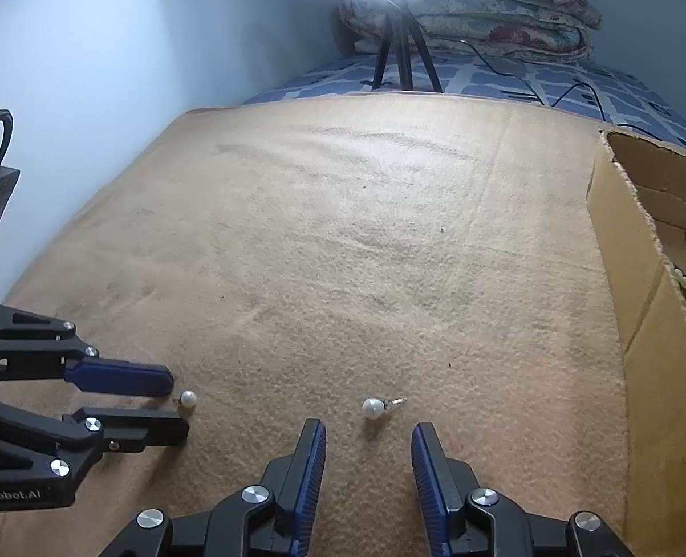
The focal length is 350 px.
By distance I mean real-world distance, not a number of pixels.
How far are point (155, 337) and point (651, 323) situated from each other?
0.854 ft

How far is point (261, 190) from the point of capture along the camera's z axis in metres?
0.302

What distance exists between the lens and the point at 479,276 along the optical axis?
184 mm

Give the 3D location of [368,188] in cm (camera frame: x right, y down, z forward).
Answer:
(1.9, -7.1, 27.0)

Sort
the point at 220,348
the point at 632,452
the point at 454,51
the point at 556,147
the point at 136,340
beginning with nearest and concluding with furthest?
the point at 632,452, the point at 220,348, the point at 136,340, the point at 556,147, the point at 454,51

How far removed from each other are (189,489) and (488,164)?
1.022 feet

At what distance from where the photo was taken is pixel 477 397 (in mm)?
133

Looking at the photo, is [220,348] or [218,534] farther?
[220,348]

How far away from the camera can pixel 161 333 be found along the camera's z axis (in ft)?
0.653

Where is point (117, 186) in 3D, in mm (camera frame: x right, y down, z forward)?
(-341, -154, 445)

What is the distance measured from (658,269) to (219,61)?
0.800m

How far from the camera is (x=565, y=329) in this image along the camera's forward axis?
0.148 metres

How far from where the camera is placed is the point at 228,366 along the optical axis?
0.559 feet

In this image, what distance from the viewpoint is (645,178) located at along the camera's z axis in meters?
0.184

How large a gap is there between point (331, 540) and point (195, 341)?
0.434 feet

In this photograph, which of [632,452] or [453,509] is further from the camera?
[632,452]

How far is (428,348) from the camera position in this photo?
0.512 feet

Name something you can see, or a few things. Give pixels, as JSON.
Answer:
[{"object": "cardboard box", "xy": [664, 397]}]
